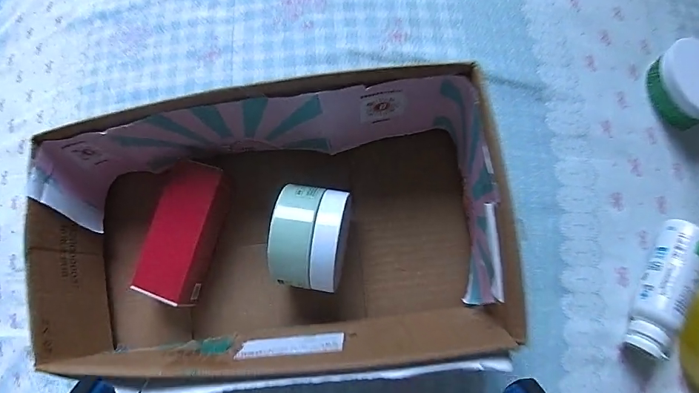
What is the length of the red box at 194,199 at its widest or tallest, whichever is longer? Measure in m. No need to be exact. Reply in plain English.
Maybe 0.10 meters.

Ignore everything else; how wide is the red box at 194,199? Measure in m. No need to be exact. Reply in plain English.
roughly 0.05 meters

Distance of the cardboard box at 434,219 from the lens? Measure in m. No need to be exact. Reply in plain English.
It's 0.32 meters away.

